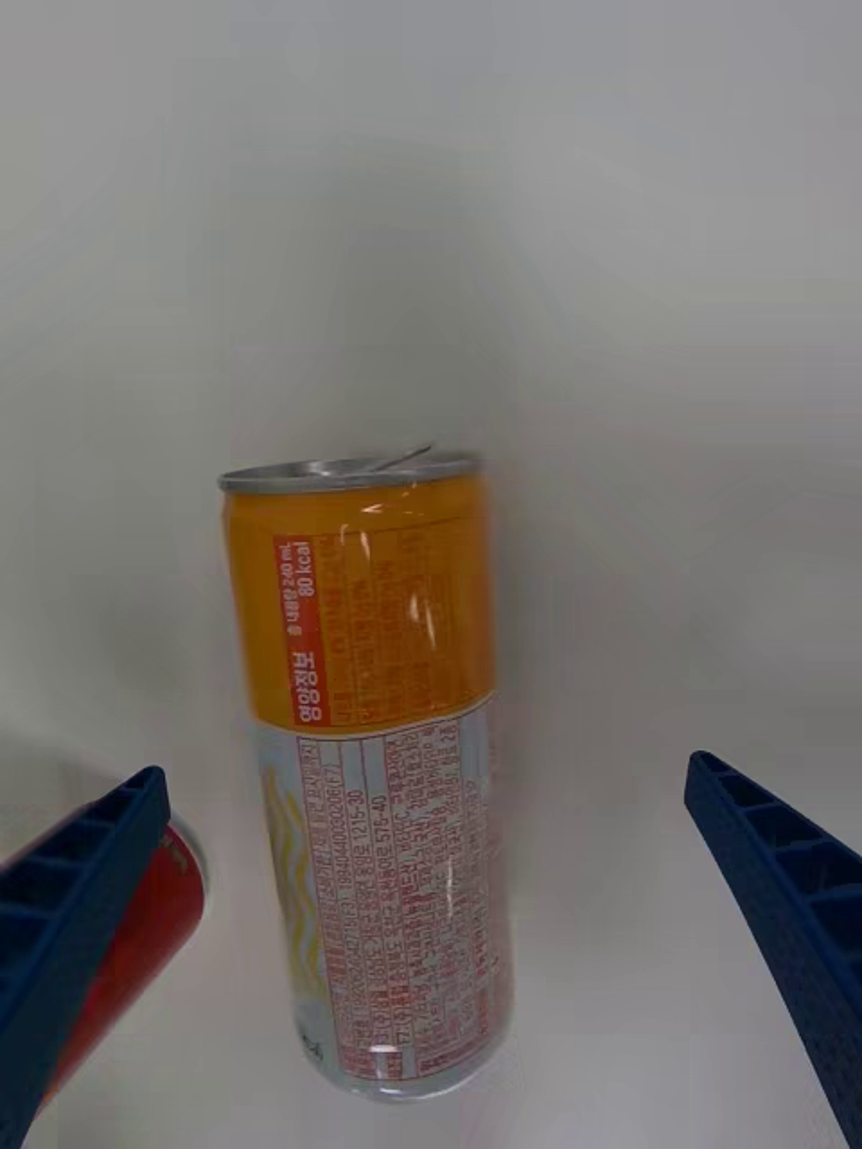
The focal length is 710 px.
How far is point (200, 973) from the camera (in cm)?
22.5
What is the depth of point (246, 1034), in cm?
22.5
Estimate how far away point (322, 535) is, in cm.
11.7
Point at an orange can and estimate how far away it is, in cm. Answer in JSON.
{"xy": [374, 774], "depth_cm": 12.7}
